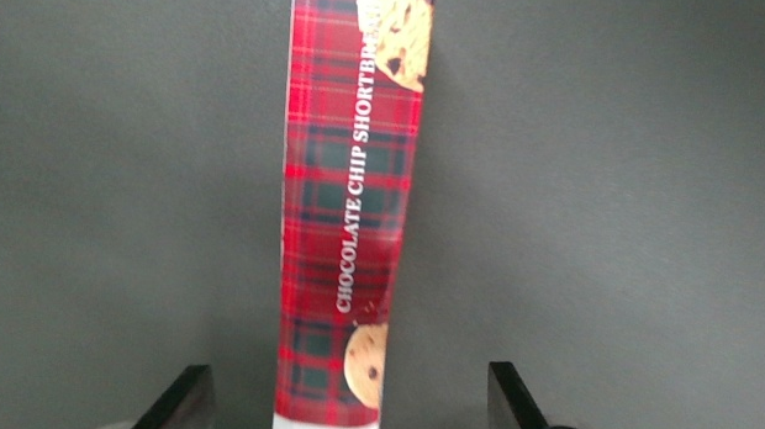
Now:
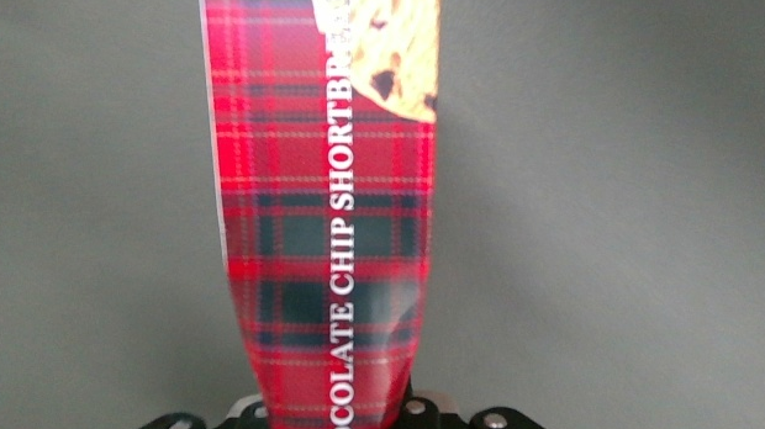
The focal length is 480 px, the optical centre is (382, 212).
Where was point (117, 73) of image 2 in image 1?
[128, 21]
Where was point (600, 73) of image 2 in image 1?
[615, 42]
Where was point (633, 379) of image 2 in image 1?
[630, 346]
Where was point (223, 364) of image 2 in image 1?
[228, 323]
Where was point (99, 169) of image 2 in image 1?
[106, 121]
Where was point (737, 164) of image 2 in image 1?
[742, 138]
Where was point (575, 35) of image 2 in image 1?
[593, 2]
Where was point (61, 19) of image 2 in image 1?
out of view
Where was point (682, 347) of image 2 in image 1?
[679, 316]
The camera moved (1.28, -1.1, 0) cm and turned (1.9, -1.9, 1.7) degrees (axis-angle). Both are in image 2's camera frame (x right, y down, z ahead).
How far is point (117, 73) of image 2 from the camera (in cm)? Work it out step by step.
In image 1: (128, 21)
Lens distortion: small
Without the rotation = (128, 21) rotated by (-1.9, 1.9, -1.7) degrees = (146, 49)
Shift in x = 146 − 117 = 29 px
Pixels from centre = 146 − 382 = -236 px
Depth = (focal length × move right − pixels from centre × move ahead) ÷ shift = (480 × 1.28 − (-236) × 0) ÷ 29 = (614.4 − 0) ÷ 29 = 614.4 ÷ 29 = 21.2 cm
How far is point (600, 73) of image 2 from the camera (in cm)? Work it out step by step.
In image 1: (615, 42)
Lens distortion: small
Without the rotation = (615, 42) rotated by (-1.9, 1.9, -1.7) degrees = (627, 50)
Shift in x = 627 − 600 = 27 px
Pixels from centre = 627 − 382 = 245 px
Depth = (focal length × move right − pixels from centre × move ahead) ÷ shift = (480 × 1.28 − 245 × 0) ÷ 27 = (614.4 − 0) ÷ 27 = 614.4 ÷ 27 = 22.8 cm
